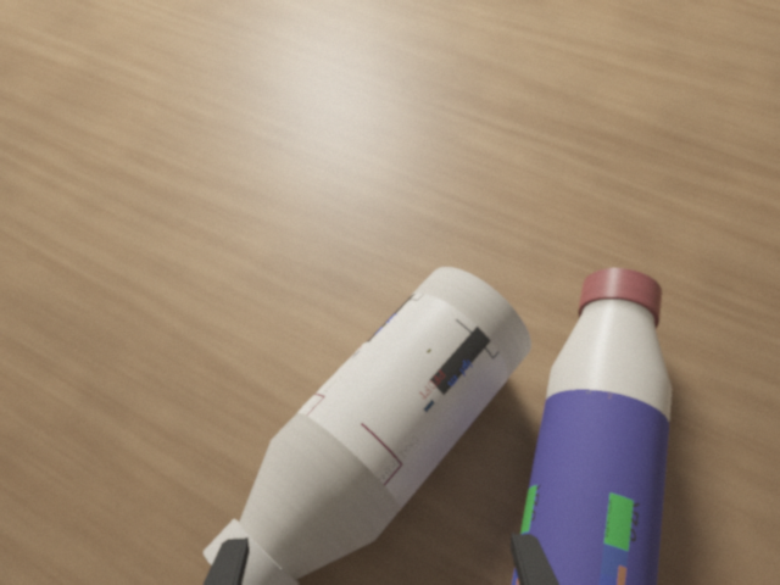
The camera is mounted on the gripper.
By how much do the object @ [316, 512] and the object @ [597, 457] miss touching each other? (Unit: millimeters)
10 millimetres

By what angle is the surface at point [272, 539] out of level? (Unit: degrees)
26°

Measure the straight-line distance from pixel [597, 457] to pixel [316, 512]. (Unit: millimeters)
89 millimetres

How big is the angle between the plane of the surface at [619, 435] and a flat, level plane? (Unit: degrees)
4°

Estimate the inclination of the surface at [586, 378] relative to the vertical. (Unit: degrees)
59°

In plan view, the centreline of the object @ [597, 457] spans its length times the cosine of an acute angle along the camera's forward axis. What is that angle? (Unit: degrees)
21°

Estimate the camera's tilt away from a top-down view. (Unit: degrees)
31°

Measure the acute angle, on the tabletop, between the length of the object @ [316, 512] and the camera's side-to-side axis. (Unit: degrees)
49°

